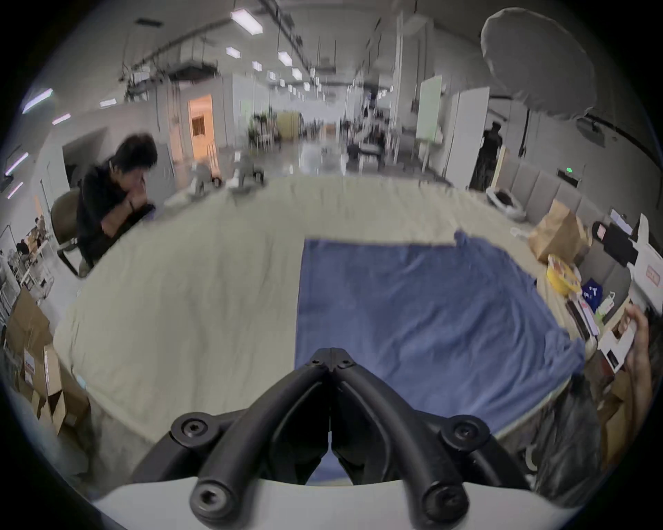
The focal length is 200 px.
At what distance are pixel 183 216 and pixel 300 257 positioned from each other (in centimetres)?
51.9

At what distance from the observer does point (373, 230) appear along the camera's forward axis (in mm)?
495

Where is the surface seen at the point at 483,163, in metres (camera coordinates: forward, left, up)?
(2.586, -2.825, 1.903)

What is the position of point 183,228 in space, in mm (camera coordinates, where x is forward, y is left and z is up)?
(490, 457, 116)

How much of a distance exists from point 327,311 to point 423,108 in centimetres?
472.8

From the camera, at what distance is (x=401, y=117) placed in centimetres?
411.8

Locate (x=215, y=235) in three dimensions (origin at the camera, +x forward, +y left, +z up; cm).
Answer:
(45.6, 30.3, 8.1)

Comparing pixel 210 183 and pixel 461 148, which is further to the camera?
pixel 461 148

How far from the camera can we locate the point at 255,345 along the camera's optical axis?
0.245 metres

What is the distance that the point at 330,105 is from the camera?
4854 mm

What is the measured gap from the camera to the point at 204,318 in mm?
268

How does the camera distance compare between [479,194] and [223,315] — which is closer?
[223,315]

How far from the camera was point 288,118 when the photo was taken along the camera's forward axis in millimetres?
5098

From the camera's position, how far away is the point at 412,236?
483 millimetres

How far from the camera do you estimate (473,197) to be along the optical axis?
85.6 cm

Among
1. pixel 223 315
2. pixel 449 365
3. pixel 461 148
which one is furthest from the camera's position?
pixel 461 148

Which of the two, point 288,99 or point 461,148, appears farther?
point 288,99

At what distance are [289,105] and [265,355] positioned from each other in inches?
279.44

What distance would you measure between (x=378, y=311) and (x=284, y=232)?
0.297 m

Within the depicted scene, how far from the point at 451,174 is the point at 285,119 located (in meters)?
5.322

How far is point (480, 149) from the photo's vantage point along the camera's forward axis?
6.110 feet

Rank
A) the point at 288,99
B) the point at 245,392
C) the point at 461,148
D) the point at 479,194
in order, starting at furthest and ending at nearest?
the point at 288,99, the point at 461,148, the point at 479,194, the point at 245,392

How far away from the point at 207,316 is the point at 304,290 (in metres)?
0.170
